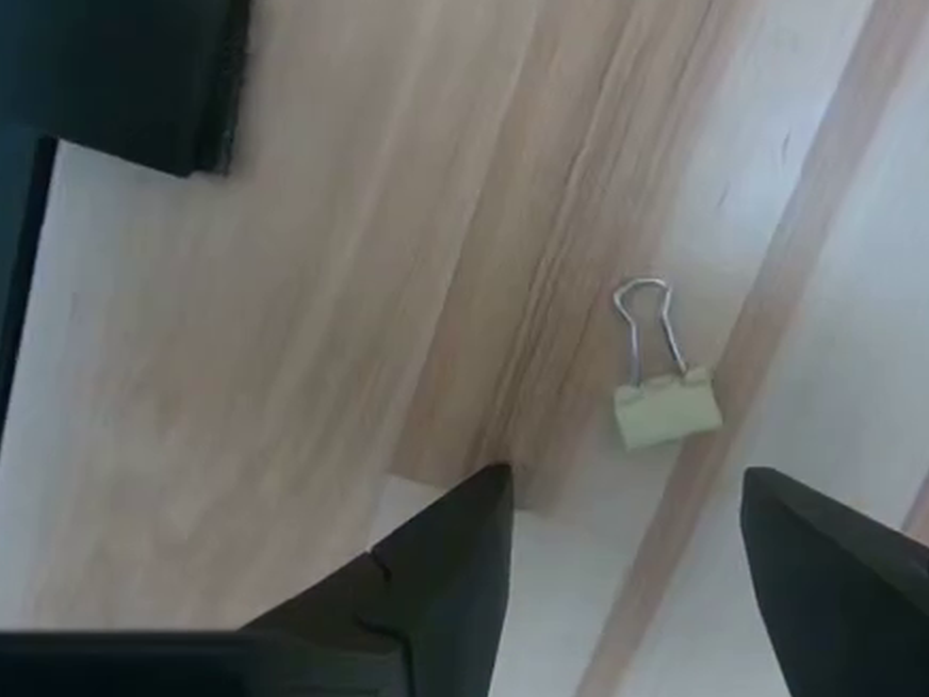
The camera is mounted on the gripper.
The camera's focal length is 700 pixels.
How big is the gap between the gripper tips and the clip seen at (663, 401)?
0.015m, roughly.
